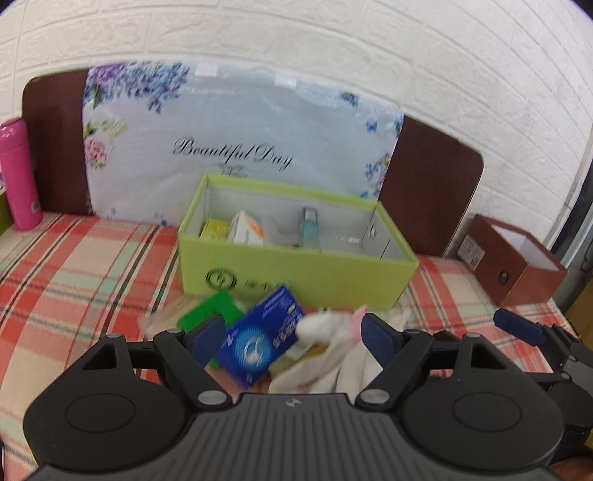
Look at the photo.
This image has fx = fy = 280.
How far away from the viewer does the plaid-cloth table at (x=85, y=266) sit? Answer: Around 12 in.
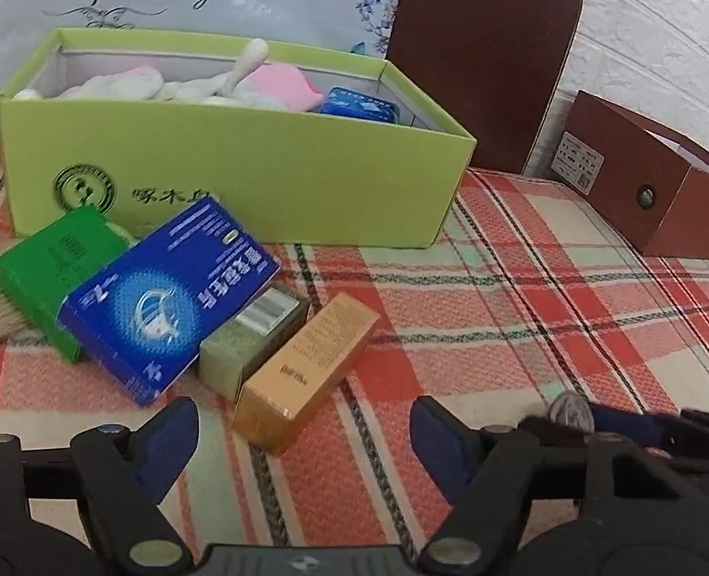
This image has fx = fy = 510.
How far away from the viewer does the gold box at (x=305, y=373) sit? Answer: Around 8 in.
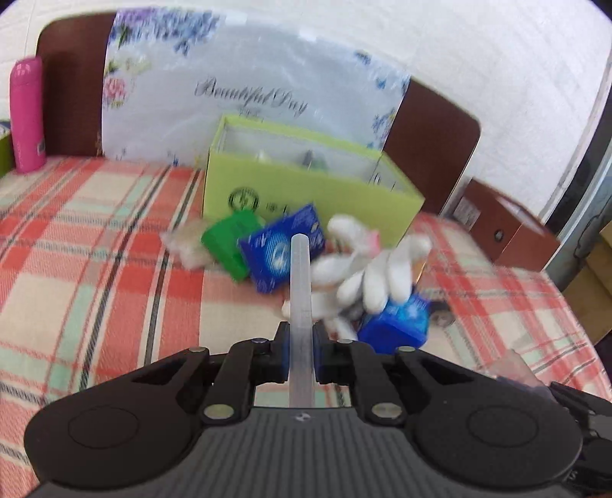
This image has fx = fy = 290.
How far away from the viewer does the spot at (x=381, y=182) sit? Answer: Around 18 in.
